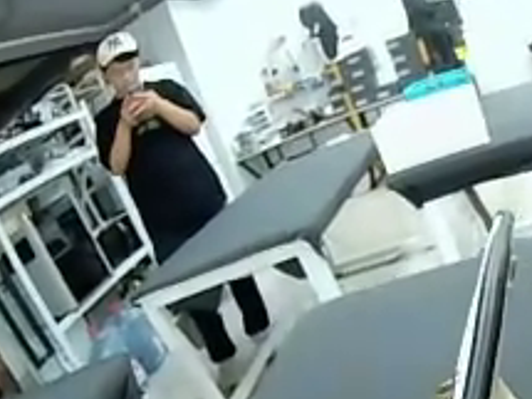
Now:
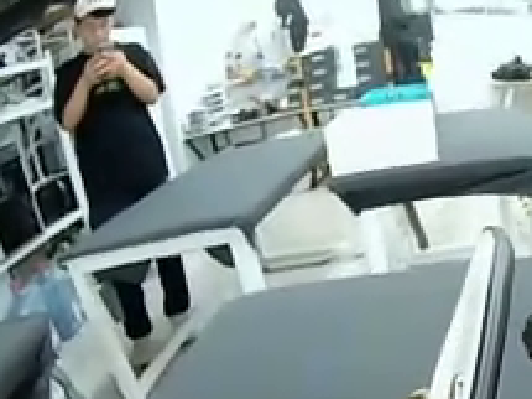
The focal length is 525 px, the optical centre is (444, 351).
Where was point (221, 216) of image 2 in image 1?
[285, 231]
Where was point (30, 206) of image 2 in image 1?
[95, 252]
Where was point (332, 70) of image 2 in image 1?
[370, 70]
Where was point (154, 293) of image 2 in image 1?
[232, 316]
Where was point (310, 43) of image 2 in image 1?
[343, 47]
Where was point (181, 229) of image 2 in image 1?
[247, 249]
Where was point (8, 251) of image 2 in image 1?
[80, 298]
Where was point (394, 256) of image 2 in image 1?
[464, 243]
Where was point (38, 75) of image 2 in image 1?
[77, 126]
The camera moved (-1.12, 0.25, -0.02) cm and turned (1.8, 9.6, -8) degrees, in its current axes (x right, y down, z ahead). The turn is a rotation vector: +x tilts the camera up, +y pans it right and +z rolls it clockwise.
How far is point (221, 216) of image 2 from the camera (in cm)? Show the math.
Same point in image 1: (285, 231)
Lens distortion: too large to triangulate
Depth by eye ≈ 131.5 cm
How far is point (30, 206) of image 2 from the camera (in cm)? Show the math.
Same point in image 1: (95, 252)
Lens distortion: too large to triangulate
Depth by eye ≈ 283.2 cm
